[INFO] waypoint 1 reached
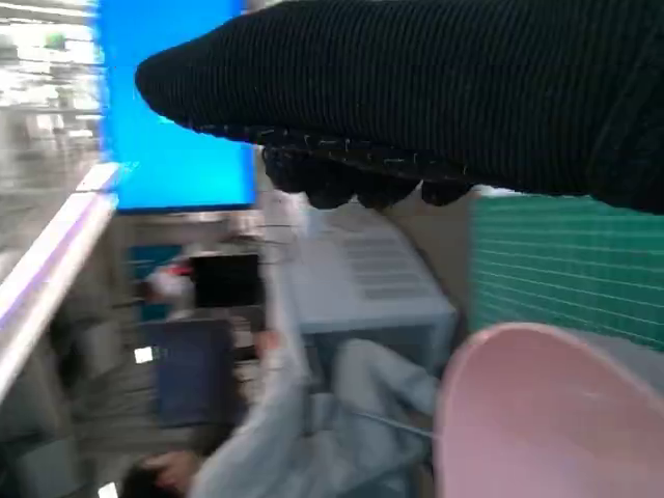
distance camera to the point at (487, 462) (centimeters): 22.1
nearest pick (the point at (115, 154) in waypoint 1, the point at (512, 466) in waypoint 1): point at (512, 466) in waypoint 1
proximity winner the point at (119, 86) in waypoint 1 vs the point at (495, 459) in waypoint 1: point at (495, 459) in waypoint 1
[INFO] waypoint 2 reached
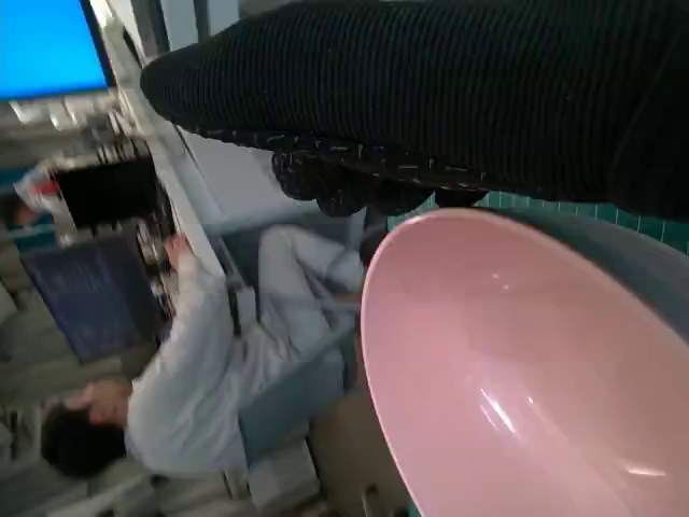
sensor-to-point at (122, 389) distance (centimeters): 113.5
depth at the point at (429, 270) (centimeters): 14.1
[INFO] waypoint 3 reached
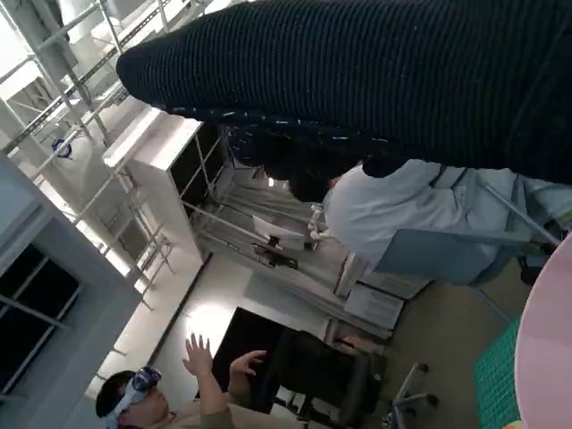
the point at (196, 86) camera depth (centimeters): 7.2
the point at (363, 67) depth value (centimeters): 6.1
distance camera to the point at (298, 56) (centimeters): 6.4
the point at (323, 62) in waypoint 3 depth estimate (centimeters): 6.3
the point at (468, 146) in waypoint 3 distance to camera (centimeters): 6.1
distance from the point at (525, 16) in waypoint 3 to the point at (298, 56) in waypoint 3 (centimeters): 3.4
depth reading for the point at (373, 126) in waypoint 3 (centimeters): 6.4
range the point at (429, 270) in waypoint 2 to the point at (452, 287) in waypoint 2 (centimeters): 1.3
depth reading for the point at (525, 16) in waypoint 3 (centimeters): 5.1
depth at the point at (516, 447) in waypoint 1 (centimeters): 21.6
